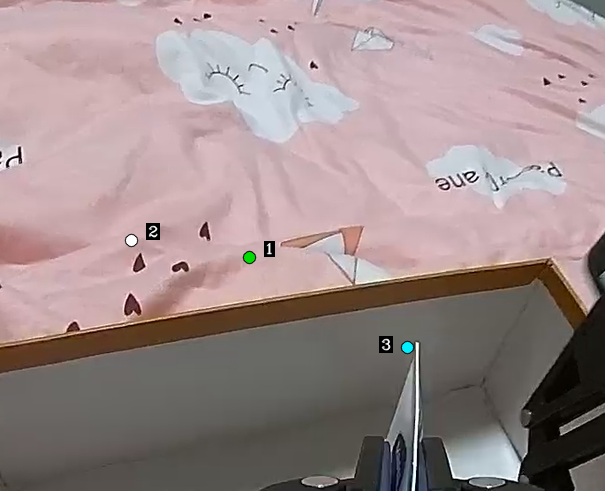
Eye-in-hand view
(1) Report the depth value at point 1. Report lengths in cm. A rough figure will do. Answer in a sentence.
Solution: It's roughly 39cm from the lens.
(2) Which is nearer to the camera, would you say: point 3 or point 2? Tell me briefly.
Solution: Point 3, by the look of it.
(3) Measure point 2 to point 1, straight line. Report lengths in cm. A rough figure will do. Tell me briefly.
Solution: Straight line: 9cm.
